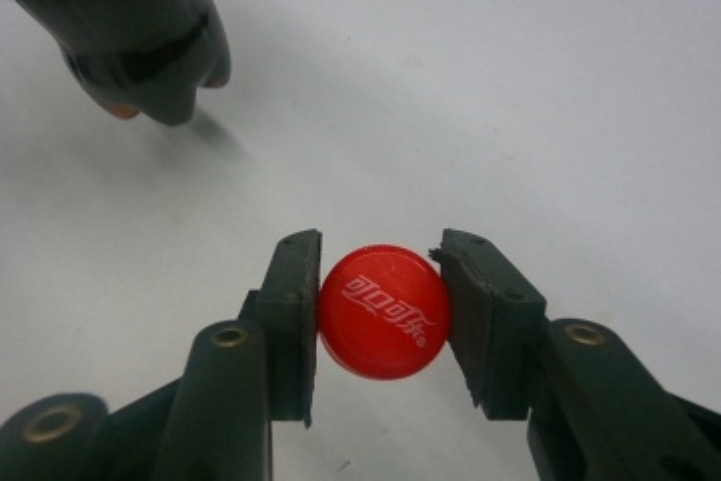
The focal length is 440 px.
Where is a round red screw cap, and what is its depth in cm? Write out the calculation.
Pixel: (385, 319)
Edges: (384, 245), (384, 377)
Size in pixels = 377 - 245 = 132 px
Physical size ≈ 2.6 cm
Depth = focal length · physical size / size in pixels = 440 · 2.6 / 132 = 8.7 cm
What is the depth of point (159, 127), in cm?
23.3
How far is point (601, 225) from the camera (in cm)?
18.1
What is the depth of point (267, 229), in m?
0.199
